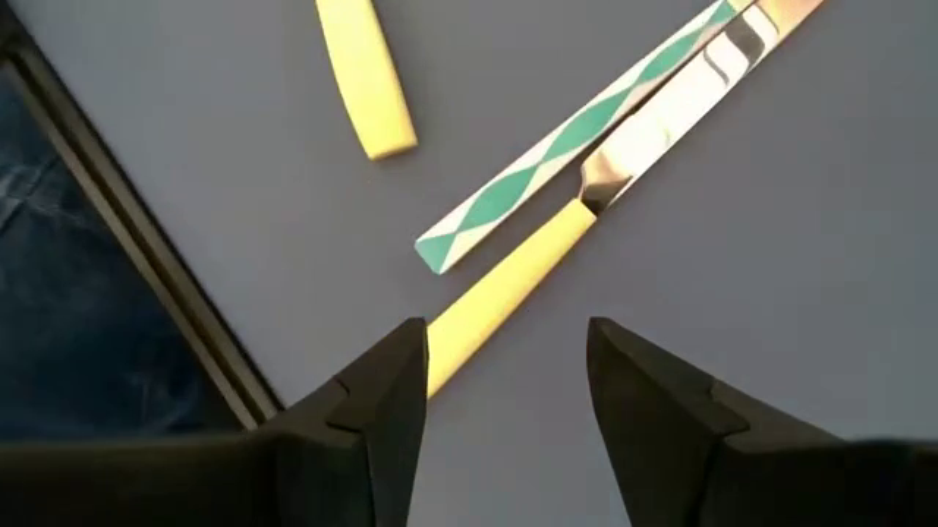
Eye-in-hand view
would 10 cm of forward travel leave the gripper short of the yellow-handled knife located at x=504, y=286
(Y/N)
N
